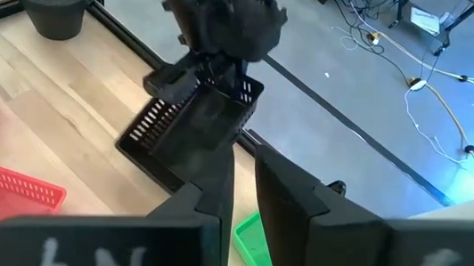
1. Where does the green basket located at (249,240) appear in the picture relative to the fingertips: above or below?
Below.
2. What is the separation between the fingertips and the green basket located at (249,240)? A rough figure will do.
Approx. 381 millimetres.
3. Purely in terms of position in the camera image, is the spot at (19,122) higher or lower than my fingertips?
Higher.
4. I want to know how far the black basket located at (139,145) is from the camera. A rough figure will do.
Approx. 438 millimetres.
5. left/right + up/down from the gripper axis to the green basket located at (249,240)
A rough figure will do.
41 millimetres right, then 281 millimetres down.
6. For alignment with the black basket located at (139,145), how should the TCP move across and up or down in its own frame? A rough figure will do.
127 millimetres left, then 140 millimetres down.
